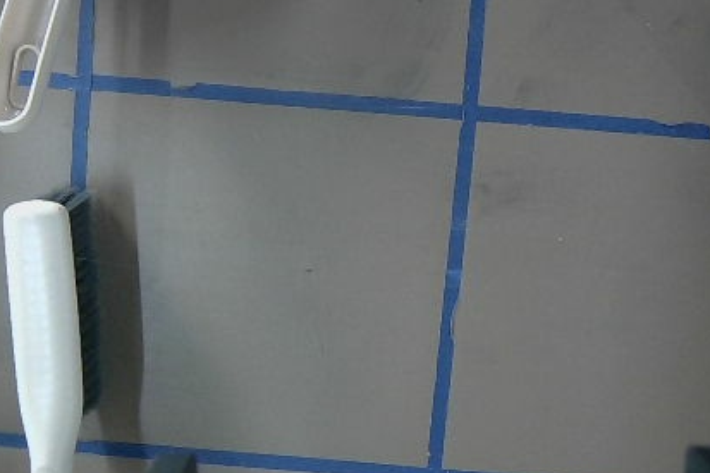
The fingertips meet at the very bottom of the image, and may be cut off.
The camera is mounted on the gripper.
distance gripper fingertips→the white brush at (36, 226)? [m] 0.361
